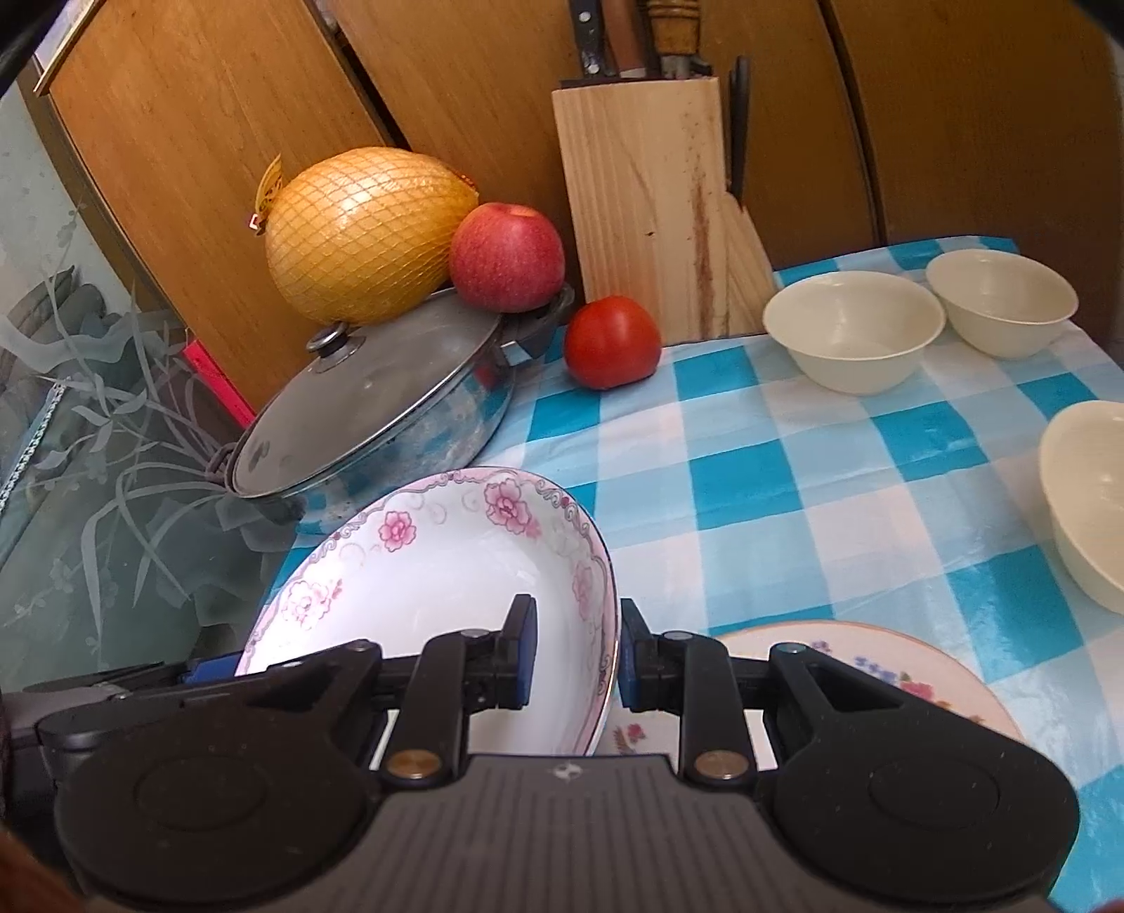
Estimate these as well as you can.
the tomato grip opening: 69 millimeters.
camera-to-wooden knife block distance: 334 millimeters.
